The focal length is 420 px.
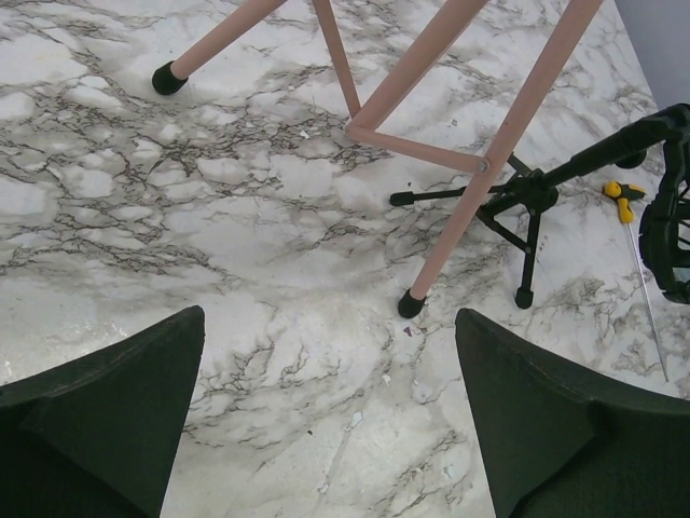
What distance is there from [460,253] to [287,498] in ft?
0.872

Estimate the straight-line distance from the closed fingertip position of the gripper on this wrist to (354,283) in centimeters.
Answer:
21.1

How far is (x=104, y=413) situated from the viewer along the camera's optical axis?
0.287 feet

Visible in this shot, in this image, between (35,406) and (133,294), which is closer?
(35,406)

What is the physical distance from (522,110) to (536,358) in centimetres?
17.9

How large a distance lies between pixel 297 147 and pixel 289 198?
0.164 ft

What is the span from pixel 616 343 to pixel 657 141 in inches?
11.51

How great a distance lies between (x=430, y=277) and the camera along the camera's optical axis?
0.331m

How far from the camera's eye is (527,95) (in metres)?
0.225

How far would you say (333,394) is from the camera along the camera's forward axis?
1.072ft

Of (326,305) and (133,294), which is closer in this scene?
(133,294)

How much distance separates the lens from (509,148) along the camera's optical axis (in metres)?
0.247

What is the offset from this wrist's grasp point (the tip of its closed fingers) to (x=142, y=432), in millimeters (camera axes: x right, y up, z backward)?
(-44, -23, 45)

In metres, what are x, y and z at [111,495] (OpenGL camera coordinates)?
(-0.051, -0.050, -0.091)

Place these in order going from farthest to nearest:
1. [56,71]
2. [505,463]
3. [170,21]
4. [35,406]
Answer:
[170,21]
[56,71]
[505,463]
[35,406]

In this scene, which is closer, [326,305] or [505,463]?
[505,463]

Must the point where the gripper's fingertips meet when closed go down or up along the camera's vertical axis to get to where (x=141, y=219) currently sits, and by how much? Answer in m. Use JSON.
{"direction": "up", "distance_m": 0.051}

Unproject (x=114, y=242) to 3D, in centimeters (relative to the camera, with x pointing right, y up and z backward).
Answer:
(-16.0, 1.5, -28.8)

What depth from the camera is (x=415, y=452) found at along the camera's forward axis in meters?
0.343

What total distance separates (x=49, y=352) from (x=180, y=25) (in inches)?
10.90

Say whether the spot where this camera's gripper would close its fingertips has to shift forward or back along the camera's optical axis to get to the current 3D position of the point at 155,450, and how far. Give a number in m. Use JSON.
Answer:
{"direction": "back", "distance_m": 0.038}

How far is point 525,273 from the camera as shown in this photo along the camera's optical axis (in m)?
0.412

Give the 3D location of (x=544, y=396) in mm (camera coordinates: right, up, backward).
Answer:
(39, -26, -82)

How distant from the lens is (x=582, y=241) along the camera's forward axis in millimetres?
511

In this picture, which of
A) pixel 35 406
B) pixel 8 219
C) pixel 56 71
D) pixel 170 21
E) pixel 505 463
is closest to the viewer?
pixel 35 406

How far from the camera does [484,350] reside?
0.118m

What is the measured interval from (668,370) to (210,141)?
58.5 cm
